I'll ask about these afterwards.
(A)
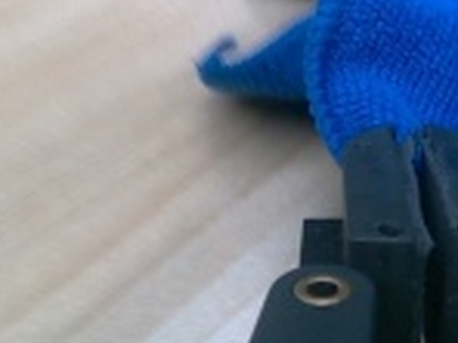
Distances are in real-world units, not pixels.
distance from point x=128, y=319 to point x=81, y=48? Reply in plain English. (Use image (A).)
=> Best guess: 7.6 cm.
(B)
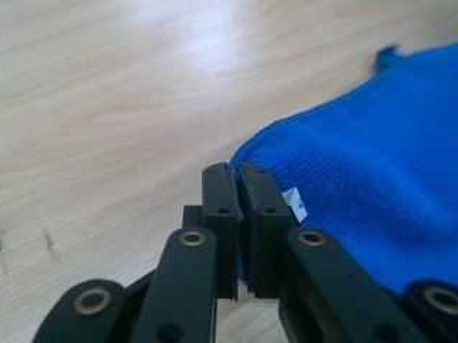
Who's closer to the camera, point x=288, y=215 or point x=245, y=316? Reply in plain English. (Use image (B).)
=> Point x=288, y=215 is nearer.
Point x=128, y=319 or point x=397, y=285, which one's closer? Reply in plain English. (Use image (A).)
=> Closer: point x=397, y=285
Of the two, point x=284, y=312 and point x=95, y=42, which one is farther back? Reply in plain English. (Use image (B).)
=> Point x=95, y=42 is farther.
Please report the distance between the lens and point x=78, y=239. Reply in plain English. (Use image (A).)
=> Maybe 15.3 cm.
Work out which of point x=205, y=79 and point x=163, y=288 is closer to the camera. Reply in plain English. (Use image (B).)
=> That would be point x=163, y=288.
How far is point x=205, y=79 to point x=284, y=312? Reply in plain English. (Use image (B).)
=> That's roughly 16.7 cm.
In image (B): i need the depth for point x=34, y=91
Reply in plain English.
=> The depth is 19.2 cm.
